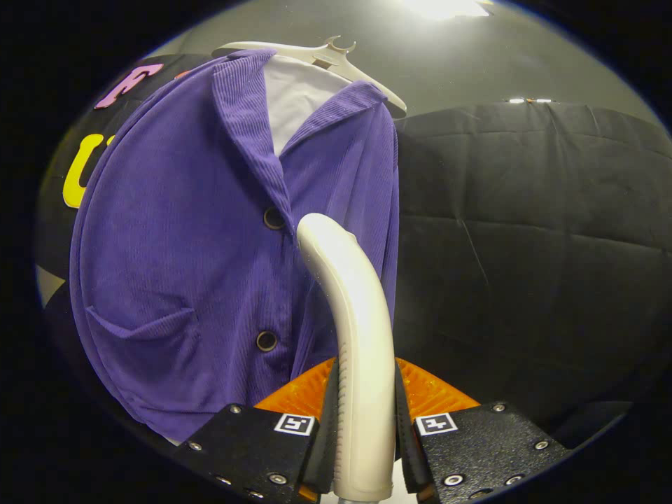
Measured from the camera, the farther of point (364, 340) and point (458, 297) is point (458, 297).
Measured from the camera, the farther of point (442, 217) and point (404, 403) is point (442, 217).
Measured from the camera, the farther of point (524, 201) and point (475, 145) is point (475, 145).
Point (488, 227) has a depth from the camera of nineteen inches.
